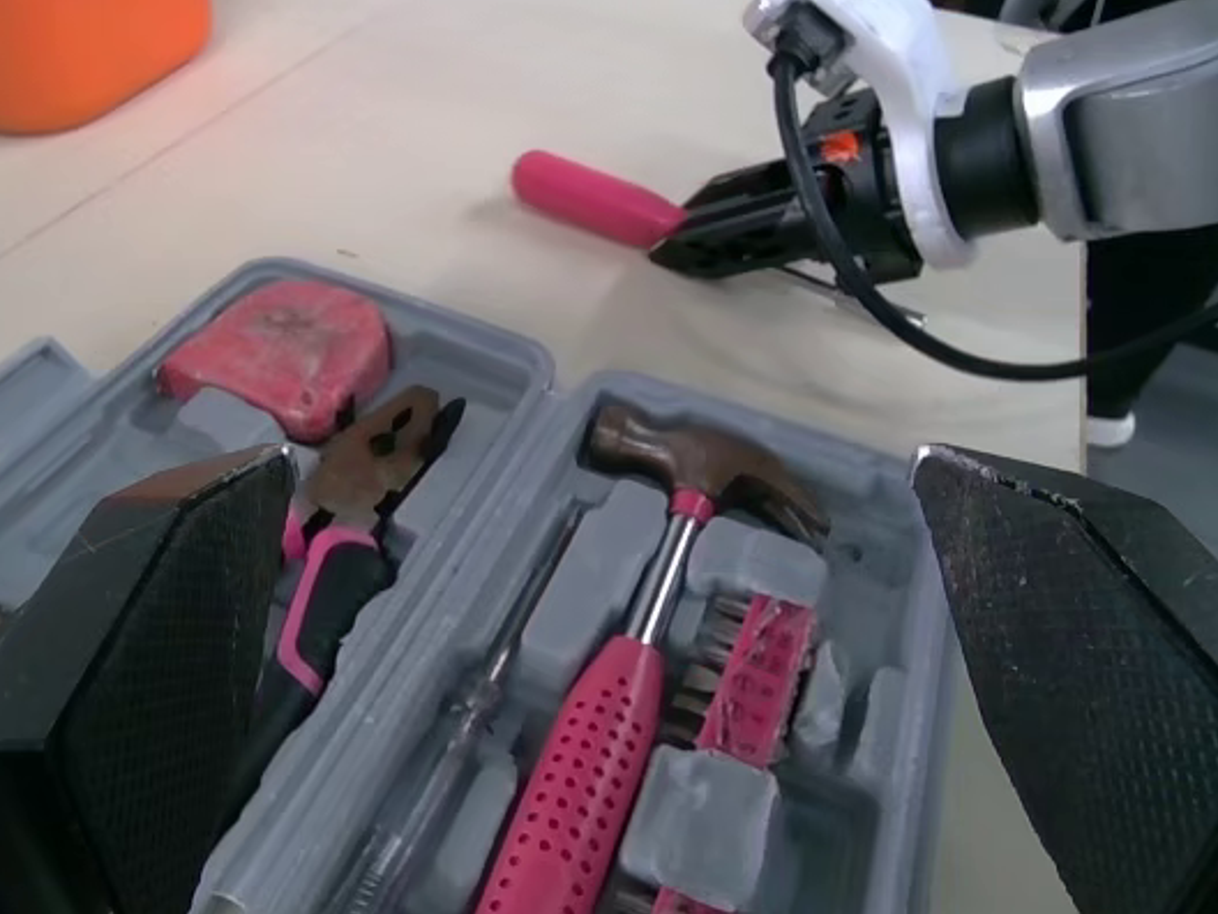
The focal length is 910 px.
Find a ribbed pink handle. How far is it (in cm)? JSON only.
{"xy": [550, 873], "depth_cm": 18.3}
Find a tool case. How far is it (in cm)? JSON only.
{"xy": [831, 868], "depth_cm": 19.6}
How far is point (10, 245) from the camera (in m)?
0.354
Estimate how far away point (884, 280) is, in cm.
32.3
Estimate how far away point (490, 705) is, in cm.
21.6
